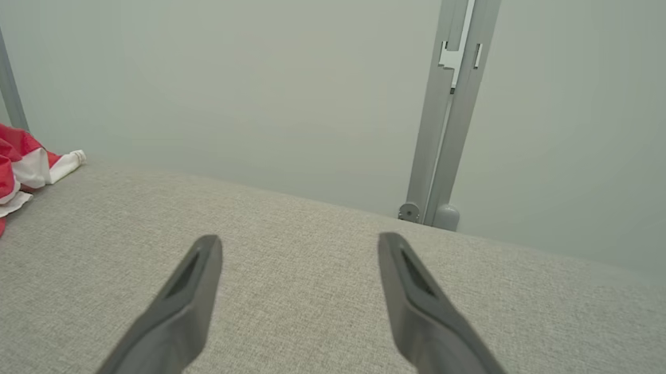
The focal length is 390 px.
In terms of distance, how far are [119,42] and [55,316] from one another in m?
0.702

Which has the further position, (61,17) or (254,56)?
(61,17)

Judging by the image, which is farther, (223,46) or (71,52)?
(71,52)

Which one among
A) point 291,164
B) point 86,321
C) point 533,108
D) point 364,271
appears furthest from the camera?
point 291,164

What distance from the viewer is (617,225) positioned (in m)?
0.641

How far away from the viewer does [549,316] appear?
0.277 m

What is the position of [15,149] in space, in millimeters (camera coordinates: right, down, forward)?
(-306, -37, 342)

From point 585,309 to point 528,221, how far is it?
421 millimetres

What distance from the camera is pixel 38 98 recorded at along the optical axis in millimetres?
883

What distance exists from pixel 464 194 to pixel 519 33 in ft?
0.843

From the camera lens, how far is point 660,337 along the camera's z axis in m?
0.271

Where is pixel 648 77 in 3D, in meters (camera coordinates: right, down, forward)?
(0.409, -0.142, 0.559)

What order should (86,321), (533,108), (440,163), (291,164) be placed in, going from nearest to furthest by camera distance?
(86,321) < (533,108) < (440,163) < (291,164)

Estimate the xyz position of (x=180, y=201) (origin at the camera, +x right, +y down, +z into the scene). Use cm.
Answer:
(-15.4, 1.5, 37.9)

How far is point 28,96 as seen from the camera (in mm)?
893

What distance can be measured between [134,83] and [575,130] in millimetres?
795

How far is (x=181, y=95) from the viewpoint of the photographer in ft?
2.522

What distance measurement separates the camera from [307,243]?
13.00 inches

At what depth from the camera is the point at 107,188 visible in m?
0.399

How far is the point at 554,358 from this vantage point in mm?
240

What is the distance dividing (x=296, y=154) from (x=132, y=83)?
38.6cm

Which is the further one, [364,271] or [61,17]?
[61,17]

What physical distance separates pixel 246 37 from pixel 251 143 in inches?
7.59
